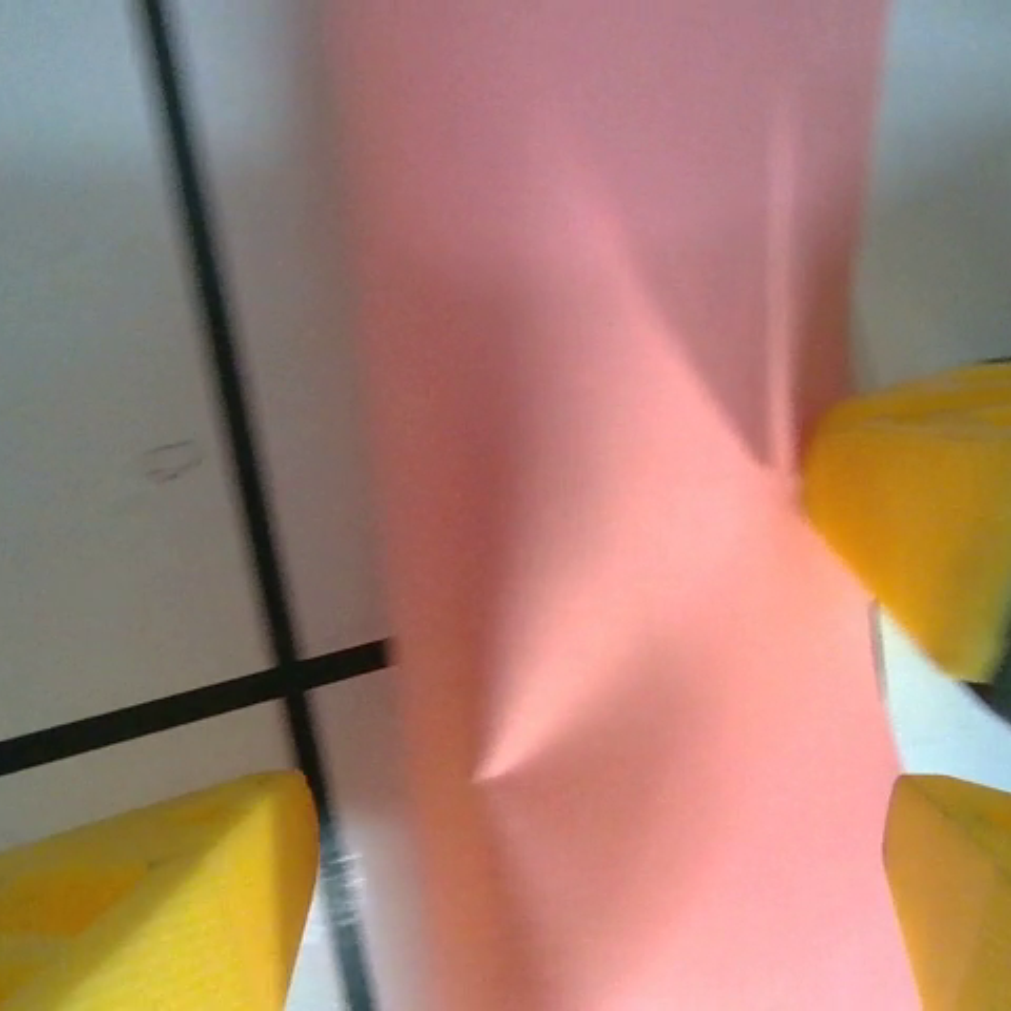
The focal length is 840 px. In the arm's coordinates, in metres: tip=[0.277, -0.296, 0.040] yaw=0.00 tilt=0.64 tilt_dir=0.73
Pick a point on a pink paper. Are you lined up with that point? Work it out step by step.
Pink paper: pixel (605, 190)
Going straight down, the gripper lands at: (492, 735)
Error right in the image ≈ 0.018 m
Error up in the image ≈ 0.080 m
Image right, in the arm's axes = (cos(yaw), sin(yaw)) = (cos(0.00), sin(0.00)) = (1.000, 0.000)
Image up, in the arm's axes = (-sin(yaw), cos(yaw)) = (0.000, 1.000)
Move = error right × image right + error up × image up = 0.018 × (1.000, 0.000) + 0.080 × (0.000, 1.000) = (0.018, 0.080) m
Goal = tip + move = (0.277, -0.296) + (0.018, 0.080) = (0.295, -0.216) m
Length of the move = √(0.018² + 0.080²) = 0.082 m
Lined up (within 0.02 m)? 0.082 ≥ 0.02, so no
